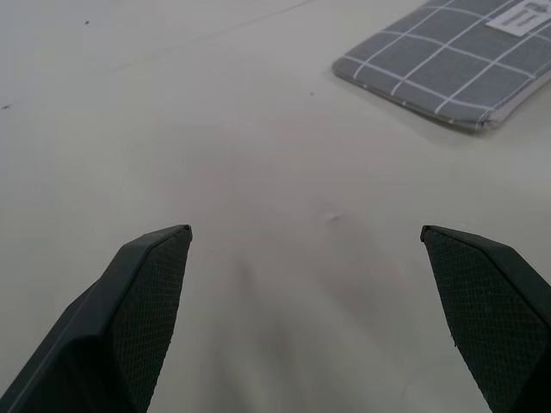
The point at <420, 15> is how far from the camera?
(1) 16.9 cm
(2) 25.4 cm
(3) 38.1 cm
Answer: (2) 25.4 cm
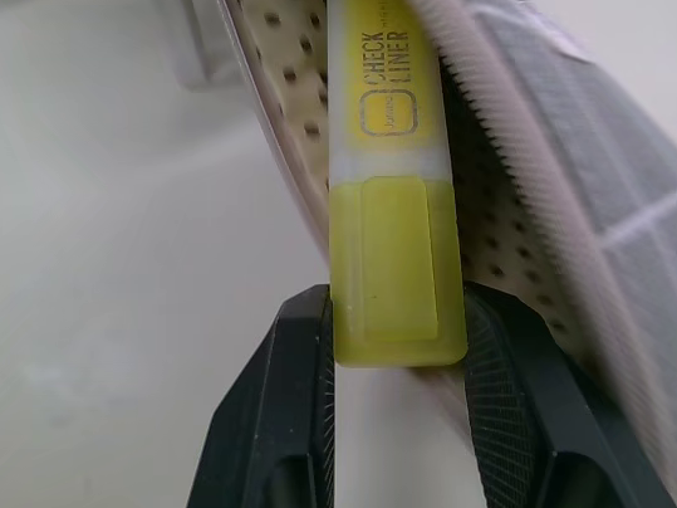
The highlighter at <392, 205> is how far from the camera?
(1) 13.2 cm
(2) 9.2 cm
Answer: (2) 9.2 cm
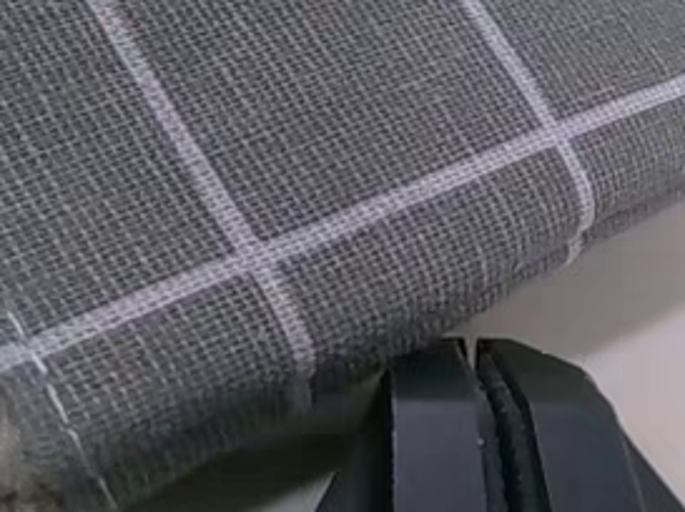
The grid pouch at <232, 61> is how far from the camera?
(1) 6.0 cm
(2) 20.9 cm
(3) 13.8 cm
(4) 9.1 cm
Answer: (4) 9.1 cm
